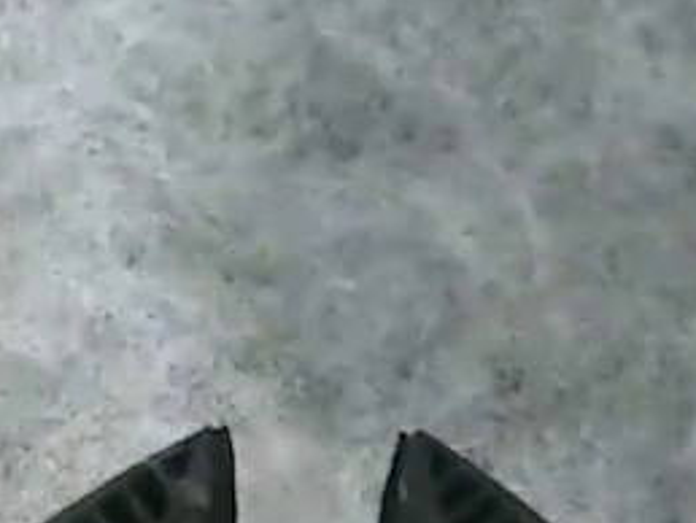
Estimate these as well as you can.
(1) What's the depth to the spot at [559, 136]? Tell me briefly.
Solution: Somewhere near 0.131 metres.
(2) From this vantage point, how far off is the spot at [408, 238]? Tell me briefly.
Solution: It's 0.136 metres away.
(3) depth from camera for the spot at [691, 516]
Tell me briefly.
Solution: Its depth is about 0.134 metres.
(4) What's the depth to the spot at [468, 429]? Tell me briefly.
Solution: Looks like 0.138 metres.
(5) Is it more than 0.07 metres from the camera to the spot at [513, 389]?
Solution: yes
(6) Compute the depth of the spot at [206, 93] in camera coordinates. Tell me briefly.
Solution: About 0.137 metres from the camera.
